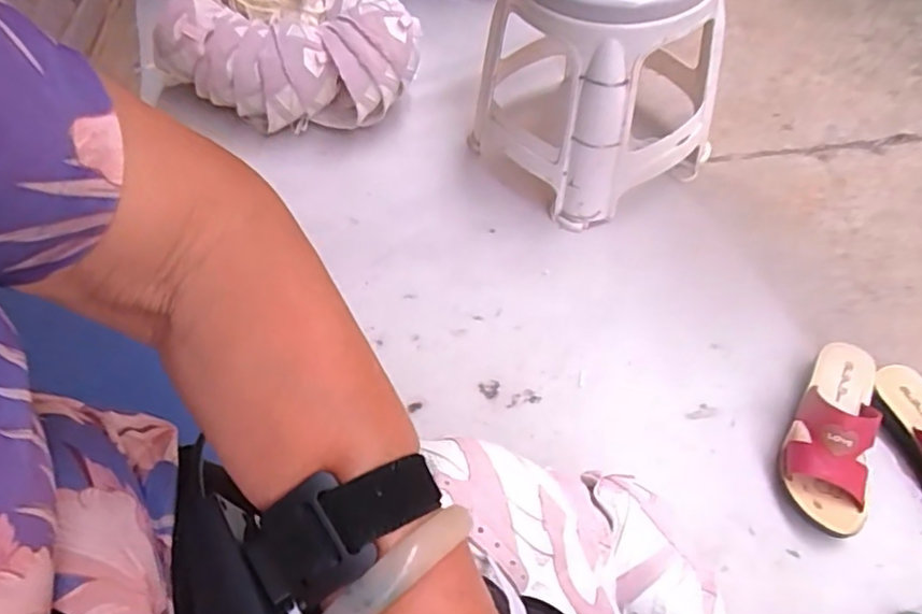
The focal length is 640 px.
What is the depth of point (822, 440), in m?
0.66
